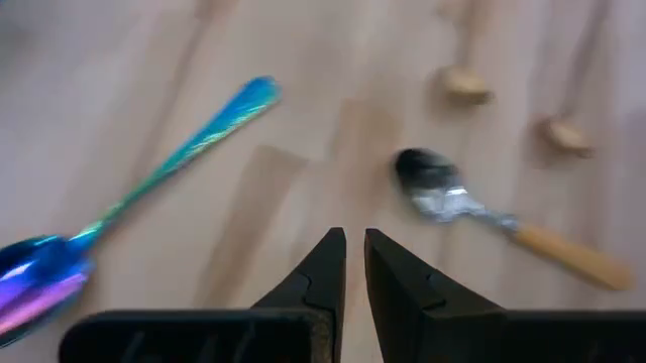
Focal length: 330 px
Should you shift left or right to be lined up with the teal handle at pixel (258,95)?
Left
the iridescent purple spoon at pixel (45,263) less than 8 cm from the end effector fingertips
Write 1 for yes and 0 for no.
0
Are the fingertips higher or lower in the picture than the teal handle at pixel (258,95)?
Lower
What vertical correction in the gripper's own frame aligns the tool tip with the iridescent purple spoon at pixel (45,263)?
Down: 3.5 cm
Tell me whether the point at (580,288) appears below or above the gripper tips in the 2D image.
Below
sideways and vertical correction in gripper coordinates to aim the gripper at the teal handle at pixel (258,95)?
Left: 5.3 cm, then up: 3.8 cm
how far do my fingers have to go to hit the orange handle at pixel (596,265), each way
Right: 18.0 cm, then down: 7.6 cm, then forward: 9.9 cm
